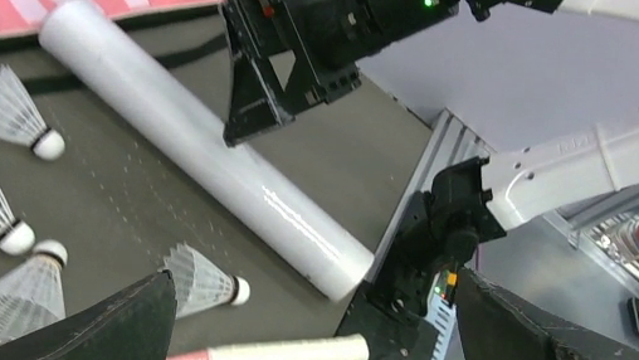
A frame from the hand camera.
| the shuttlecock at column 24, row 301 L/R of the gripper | left |
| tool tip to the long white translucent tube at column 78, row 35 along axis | 35 cm |
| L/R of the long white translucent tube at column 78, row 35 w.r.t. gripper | left |
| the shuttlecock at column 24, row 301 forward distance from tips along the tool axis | 9 cm |
